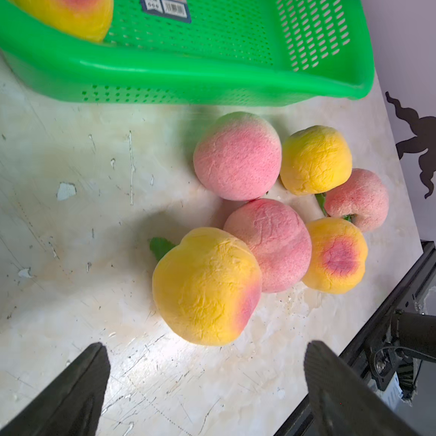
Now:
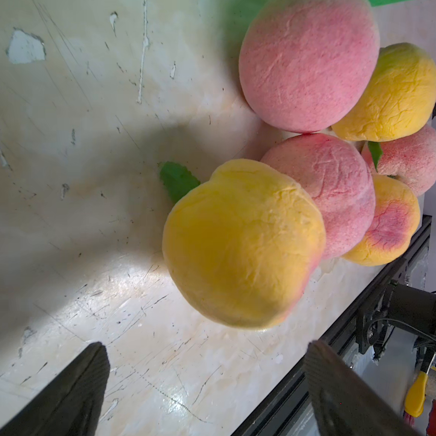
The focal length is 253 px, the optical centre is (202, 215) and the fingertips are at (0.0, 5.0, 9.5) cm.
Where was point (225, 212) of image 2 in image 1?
[182, 263]
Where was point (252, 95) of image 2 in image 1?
[206, 184]
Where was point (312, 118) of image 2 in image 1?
[246, 192]
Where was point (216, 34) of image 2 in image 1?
[179, 151]
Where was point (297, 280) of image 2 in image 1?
[233, 299]
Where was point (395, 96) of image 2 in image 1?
[315, 162]
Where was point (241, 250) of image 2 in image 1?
[192, 285]
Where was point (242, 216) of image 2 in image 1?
[192, 264]
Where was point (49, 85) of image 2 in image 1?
[78, 207]
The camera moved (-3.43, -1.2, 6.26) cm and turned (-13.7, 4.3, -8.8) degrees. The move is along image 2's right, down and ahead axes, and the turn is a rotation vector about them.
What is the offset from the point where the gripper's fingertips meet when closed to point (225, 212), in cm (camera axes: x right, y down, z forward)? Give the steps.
Match in image 1: (182, 263)
Lens distortion: small
Corrected for the turn = (182, 263) rotated by (13.7, -4.3, 8.8) degrees = (161, 197)
Parallax in x = 161 - 225 = -64 px
Pixels from centre = 161 - 202 = -41 px
Depth = (focal length * move right - pixels from centre * move ahead) / parallax = (253 * (-3.43) - (-41) * 6.26) / (-64) = (-867.79 - (-256.66)) / (-64) = -611.13 / (-64) = 9.5 cm
Right of the camera = (x - centre x) * depth / focal length = (225 - 202) * 9.5 / 253 = 0.9 cm
Down from the camera = (y - centre y) * depth / focal length = (212 - 215) * 9.5 / 253 = -0.1 cm
From the fingertips = (right, down, depth) - fingertips = (0.9, -0.1, 9.5) - (0.0, 5.0, 9.5) = (0.9, -5.1, 0.0) cm
Would closing now pinch that exact spot? no
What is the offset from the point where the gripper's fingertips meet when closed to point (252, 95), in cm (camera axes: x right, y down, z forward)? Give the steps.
Match in image 1: (206, 184)
Lens distortion: small
Corrected for the turn = (206, 184) rotated by (13.7, -4.3, 8.8) degrees = (196, 119)
Parallax in x = 196 - 252 = -56 px
Pixels from centre = 196 - 202 = -6 px
Depth = (focal length * move right - pixels from centre * move ahead) / parallax = (253 * (-3.43) - (-6) * 6.26) / (-56) = (-867.79 - (-37.56)) / (-56) = -830.23 / (-56) = 14.8 cm
Right of the camera: about 2.9 cm
Down from the camera: about -6.6 cm
From the fingertips = (right, down, depth) - fingertips = (2.9, -6.6, 14.8) - (0.0, 5.0, 9.5) = (2.9, -11.6, 5.3) cm
Would closing now pinch that exact spot? no
